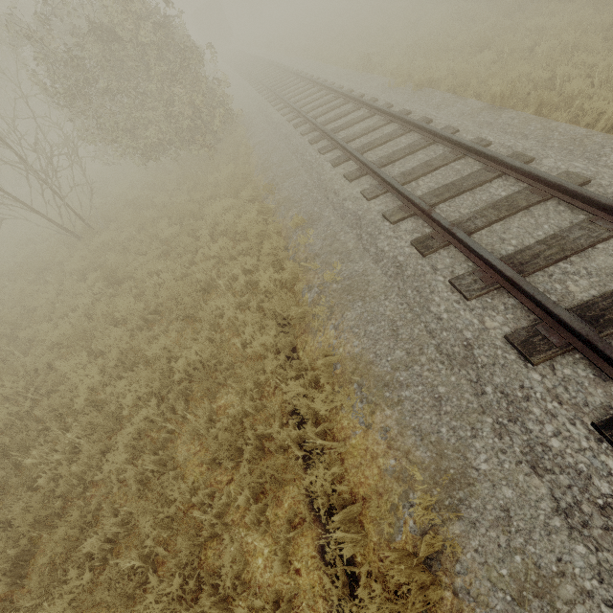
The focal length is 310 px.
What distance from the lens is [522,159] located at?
5012 millimetres

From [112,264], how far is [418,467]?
8.86 meters

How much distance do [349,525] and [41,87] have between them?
12881 millimetres

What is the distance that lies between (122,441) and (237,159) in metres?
10.8

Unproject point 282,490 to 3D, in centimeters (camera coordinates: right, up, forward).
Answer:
(-29, -219, 363)

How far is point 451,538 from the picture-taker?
250cm

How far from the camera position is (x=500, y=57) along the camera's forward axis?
9695mm

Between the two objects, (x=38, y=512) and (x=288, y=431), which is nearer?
(x=288, y=431)

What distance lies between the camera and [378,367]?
368 centimetres

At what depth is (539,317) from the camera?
3.18m

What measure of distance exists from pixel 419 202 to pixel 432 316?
2095mm

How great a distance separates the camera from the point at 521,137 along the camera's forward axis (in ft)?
19.0

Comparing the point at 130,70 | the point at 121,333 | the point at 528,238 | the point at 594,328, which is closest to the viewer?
the point at 594,328

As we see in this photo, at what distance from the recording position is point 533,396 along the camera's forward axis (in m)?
2.80

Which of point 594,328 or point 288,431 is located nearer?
point 594,328

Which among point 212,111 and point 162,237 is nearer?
point 162,237

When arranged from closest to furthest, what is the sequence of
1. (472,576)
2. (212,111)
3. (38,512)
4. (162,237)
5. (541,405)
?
(472,576), (541,405), (38,512), (162,237), (212,111)

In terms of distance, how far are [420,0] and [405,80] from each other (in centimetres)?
1443

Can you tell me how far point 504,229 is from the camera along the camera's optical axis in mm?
4234

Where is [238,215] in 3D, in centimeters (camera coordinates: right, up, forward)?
(-183, 245, 830)

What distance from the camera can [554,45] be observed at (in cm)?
836

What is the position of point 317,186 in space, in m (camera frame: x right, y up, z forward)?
(0.26, 2.83, 7.21)

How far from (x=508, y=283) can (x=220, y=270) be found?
535 cm
